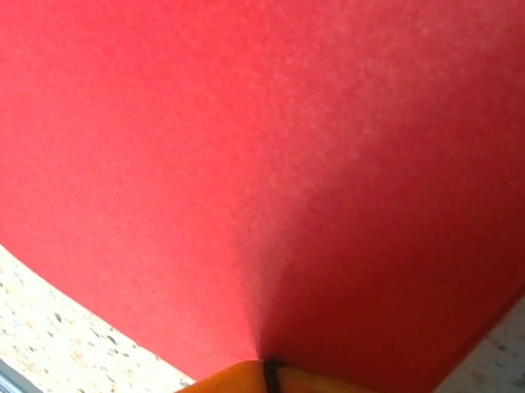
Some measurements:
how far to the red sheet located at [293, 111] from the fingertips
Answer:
2.2 in
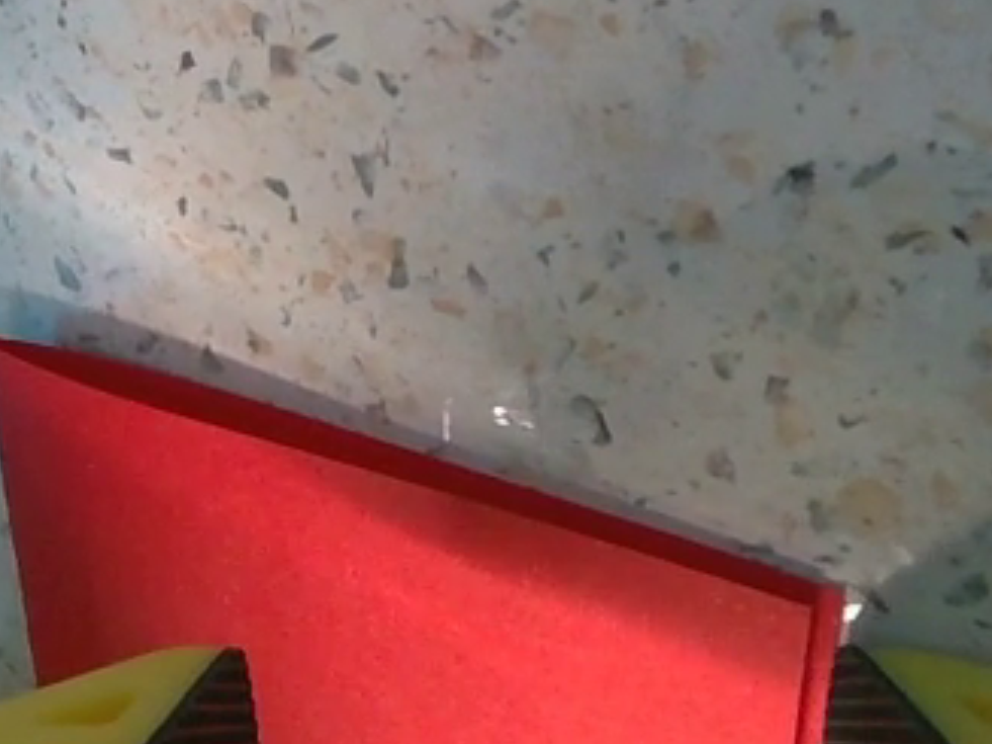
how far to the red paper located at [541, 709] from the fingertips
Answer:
0.5 in
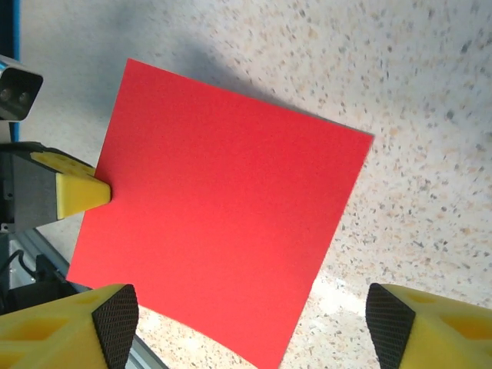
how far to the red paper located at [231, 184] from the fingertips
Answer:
5.2 in
